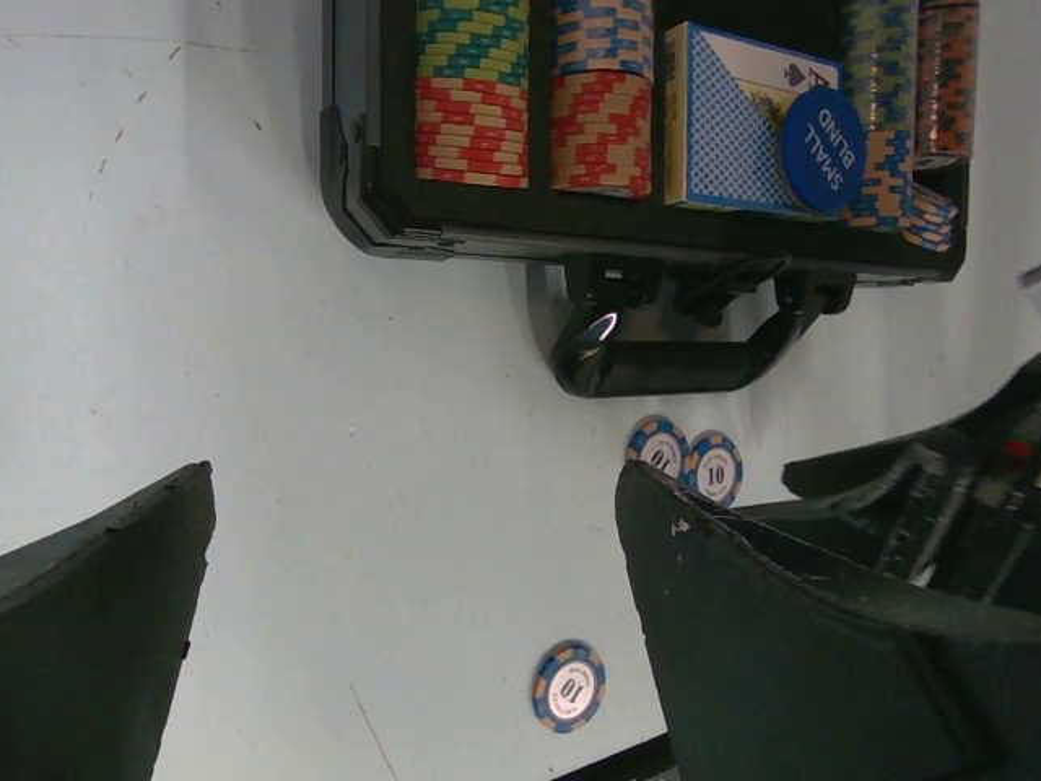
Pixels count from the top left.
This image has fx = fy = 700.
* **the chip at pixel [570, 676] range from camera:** 13 inches.
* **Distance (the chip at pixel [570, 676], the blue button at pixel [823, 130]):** 10 inches.
